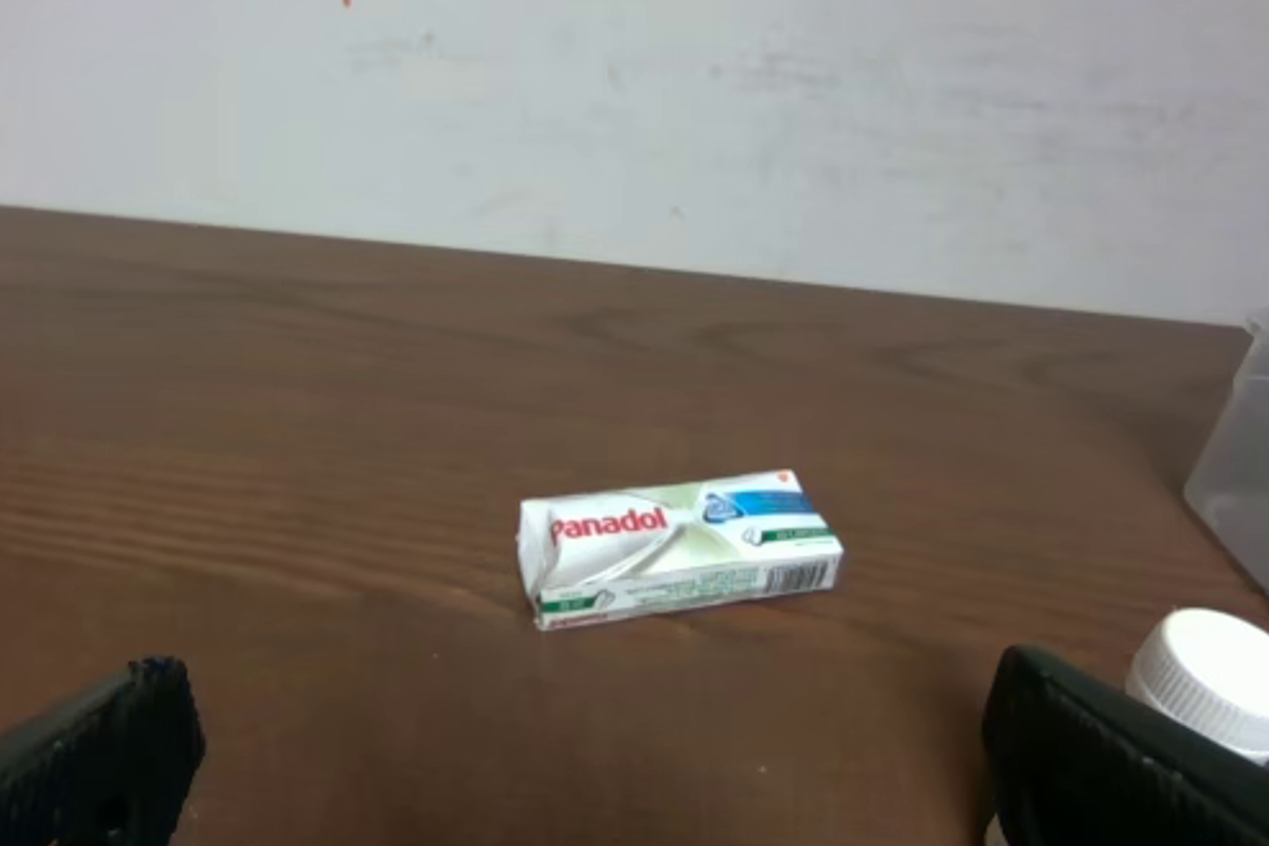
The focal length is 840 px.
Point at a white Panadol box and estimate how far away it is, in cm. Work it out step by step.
Position in the image: (649, 549)
Opposite edges: (520, 567), (827, 526)
Apparent span = sqrt((827 - 520)^2 + (567 - 526)^2) = 310 px
Real span: about 12.3 cm
Depth = focal length * real span / apparent span = 840 * 12.3 / 310 = 33.3 cm
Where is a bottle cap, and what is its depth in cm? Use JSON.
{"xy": [1219, 675], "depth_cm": 17.5}
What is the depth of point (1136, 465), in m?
0.44
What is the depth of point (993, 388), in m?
0.50
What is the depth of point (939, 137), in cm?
54.1
